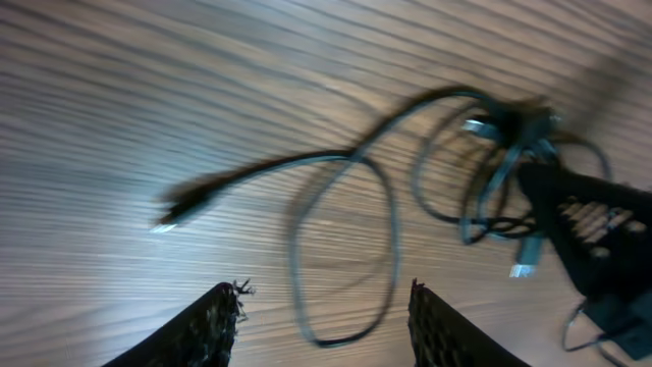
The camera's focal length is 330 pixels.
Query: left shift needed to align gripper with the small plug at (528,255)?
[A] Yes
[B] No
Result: B
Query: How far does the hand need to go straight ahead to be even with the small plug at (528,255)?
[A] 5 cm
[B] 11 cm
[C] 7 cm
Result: B
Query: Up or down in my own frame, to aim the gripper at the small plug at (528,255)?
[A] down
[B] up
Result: A
